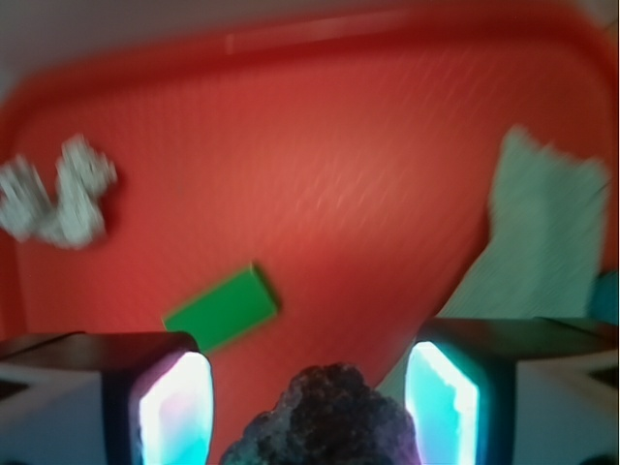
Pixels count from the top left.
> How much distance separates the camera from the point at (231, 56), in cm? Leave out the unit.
17.7
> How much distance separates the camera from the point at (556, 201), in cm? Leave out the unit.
15.7
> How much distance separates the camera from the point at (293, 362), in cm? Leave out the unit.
18.7
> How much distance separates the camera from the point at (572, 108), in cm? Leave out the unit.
15.9
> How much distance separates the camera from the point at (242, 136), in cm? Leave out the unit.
18.6
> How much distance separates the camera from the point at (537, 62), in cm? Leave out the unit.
16.1
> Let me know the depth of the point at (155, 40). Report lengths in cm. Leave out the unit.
17.8
